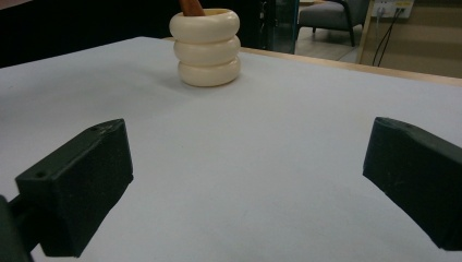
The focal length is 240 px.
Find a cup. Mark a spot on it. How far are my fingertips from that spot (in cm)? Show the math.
Where the fingertips would meet: at (249, 149), depth ≈ 11.2 cm
Cup: at (206, 47), depth ≈ 33.1 cm
Forward = object depth - fingertip depth = 33.1 - 11.2 = 21.9 cm
Right of the fingertips ≈ -4.2 cm
Down from the fingertips ≈ -12.6 cm
Straight-line distance = √(forward² + right² + down²) = √(21.9² + (-4.2)² + (-12.6)²) = 25.6 cm
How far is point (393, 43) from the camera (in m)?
1.265
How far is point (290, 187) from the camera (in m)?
0.188
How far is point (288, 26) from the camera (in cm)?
187.1
